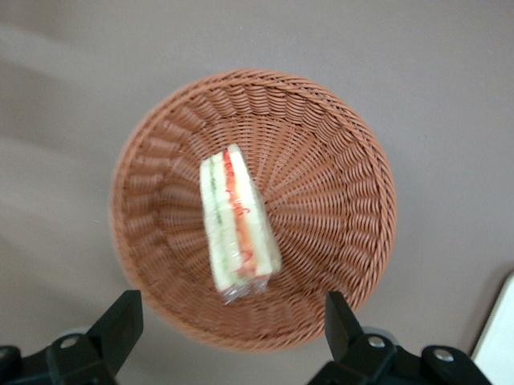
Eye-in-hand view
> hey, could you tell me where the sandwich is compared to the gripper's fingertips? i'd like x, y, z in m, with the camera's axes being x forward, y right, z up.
(0.103, -0.007, 0.032)
